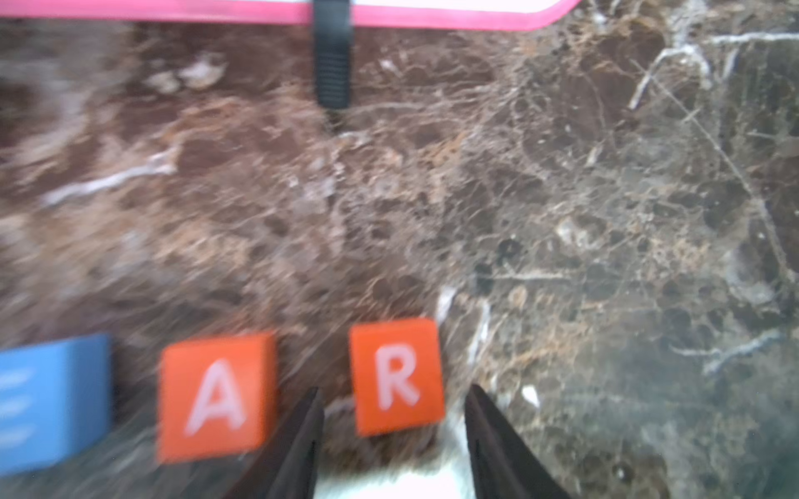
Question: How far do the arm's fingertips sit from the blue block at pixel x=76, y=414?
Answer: 9.3 cm

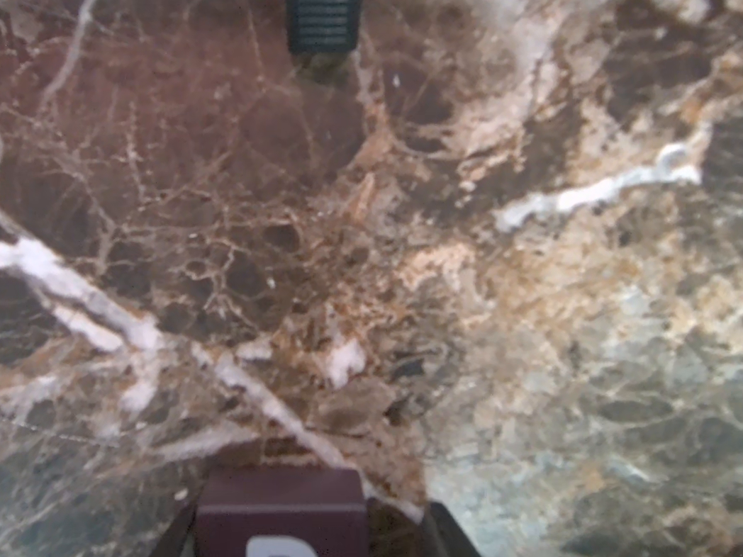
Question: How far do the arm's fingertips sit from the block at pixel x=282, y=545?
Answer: 1.4 cm

